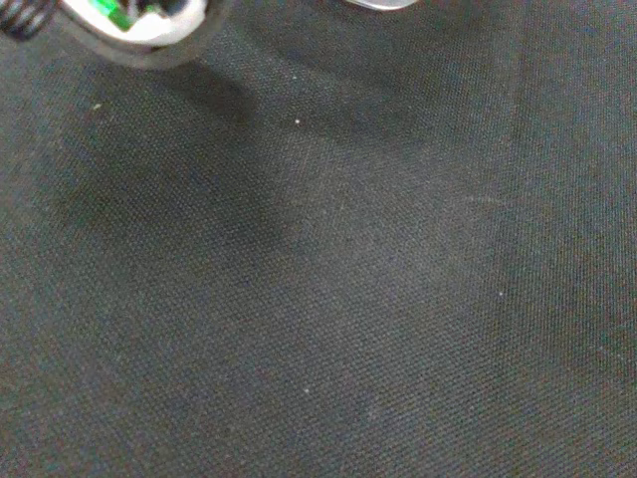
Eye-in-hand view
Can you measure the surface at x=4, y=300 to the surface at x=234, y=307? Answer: 3.7 centimeters
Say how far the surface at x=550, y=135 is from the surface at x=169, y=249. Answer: 8.8 centimeters
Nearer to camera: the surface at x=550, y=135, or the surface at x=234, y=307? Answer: The surface at x=234, y=307
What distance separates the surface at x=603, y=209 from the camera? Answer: 13.2 centimeters
